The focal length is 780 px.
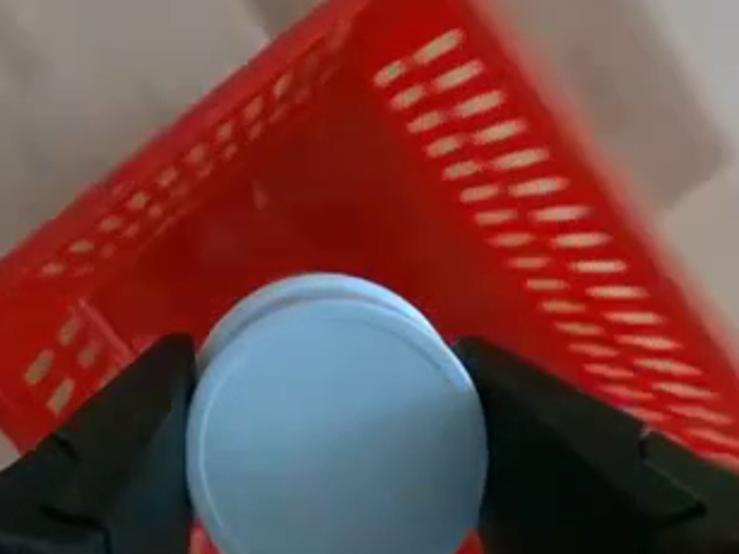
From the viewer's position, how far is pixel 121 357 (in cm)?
18.8

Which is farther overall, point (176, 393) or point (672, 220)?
point (672, 220)

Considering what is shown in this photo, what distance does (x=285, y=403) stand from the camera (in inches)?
3.58

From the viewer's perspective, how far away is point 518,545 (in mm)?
87

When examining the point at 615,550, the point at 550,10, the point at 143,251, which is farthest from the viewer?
the point at 550,10

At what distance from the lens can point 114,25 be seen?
0.592 feet

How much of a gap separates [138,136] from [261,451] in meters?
0.118

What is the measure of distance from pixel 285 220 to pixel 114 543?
0.139m

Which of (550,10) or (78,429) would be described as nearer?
(78,429)

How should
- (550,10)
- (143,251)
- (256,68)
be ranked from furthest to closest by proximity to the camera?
1. (550,10)
2. (143,251)
3. (256,68)

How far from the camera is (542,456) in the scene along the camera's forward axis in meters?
0.081

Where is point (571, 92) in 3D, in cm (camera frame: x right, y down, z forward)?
(5.2, -4.9, 21.3)

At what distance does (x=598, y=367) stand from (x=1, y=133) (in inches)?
6.22

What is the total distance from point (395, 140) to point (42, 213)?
0.089 m

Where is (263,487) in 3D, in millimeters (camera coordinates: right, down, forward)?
(-13, 24, 91)

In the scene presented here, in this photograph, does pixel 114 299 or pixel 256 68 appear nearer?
pixel 256 68

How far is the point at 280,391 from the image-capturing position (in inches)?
3.57

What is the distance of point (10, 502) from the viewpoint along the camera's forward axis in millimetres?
60

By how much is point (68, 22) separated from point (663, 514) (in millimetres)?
167

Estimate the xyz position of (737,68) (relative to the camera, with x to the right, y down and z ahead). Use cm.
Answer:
(9.8, -5.7, 22.3)

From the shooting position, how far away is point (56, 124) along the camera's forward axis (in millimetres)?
180

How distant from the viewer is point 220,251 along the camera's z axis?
0.630 feet

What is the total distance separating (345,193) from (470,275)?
0.038 m
